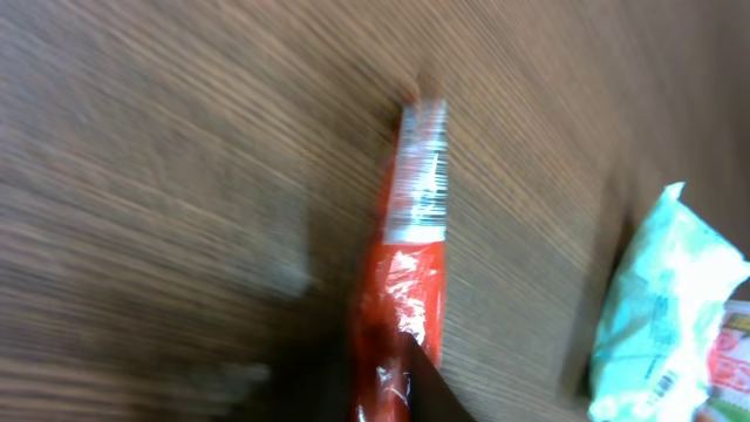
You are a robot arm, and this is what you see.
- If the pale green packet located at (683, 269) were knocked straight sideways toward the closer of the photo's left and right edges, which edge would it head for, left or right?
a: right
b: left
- a
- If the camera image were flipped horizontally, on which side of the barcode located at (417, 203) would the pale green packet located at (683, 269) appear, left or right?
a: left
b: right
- a
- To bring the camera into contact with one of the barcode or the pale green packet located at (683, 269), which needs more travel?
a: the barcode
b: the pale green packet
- b
